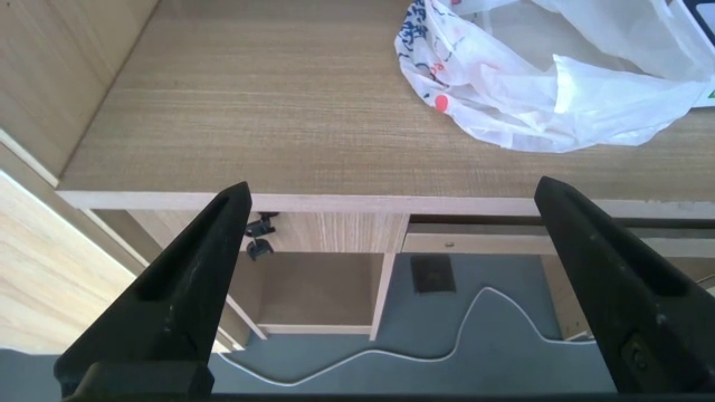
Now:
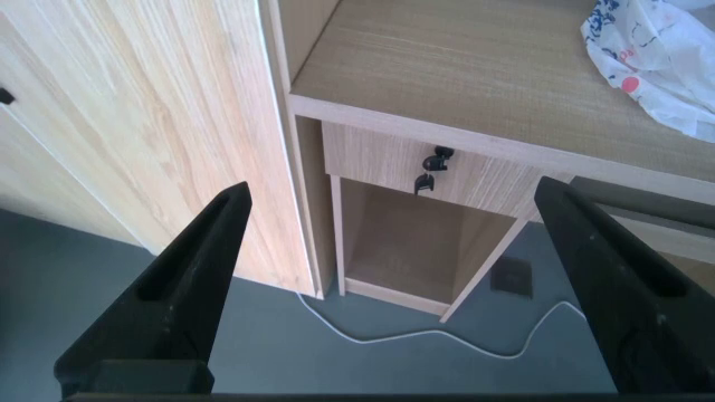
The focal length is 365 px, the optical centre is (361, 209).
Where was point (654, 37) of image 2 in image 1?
[450, 52]
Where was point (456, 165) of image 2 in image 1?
[289, 221]
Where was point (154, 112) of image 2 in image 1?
out of view
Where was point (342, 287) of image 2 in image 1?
[260, 333]
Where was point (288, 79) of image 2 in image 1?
[49, 173]
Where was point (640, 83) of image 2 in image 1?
[449, 101]
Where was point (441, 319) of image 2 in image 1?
[370, 337]
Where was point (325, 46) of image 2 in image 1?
[107, 117]
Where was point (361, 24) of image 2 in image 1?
[154, 80]
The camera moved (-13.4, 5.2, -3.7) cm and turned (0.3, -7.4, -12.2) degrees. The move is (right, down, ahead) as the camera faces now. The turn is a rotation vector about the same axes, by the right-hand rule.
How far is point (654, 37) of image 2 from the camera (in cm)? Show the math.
Same point in image 1: (450, 52)
Lens distortion: small
With the camera's turn undone = (450, 52) rotated by (-0.3, 7.4, 12.2) degrees = (534, 75)
Shift in x = 534 − 654 = -120 px
Pixels from centre = 534 − 361 = 173 px
Depth = (focal length × move right − pixels from centre × move ahead) ÷ shift = (365 × (-13.4) − 173 × (-3.7)) ÷ (-120) = (-4891 − (-640.1)) ÷ (-120) = -4250.9 ÷ (-120) = 35.4 cm
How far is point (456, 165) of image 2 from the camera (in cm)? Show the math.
Same point in image 1: (289, 221)
Lens distortion: small
With the camera's turn undone = (289, 221) rotated by (-0.3, 7.4, 12.2) degrees = (336, 212)
Shift in x = 336 − 456 = -120 px
Pixels from centre = 336 − 361 = -25 px
Depth = (focal length × move right − pixels from centre × move ahead) ÷ shift = (365 × (-13.4) − (-25) × (-3.7)) ÷ (-120) = (-4891 − 92.5) ÷ (-120) = -4983.5 ÷ (-120) = 41.5 cm
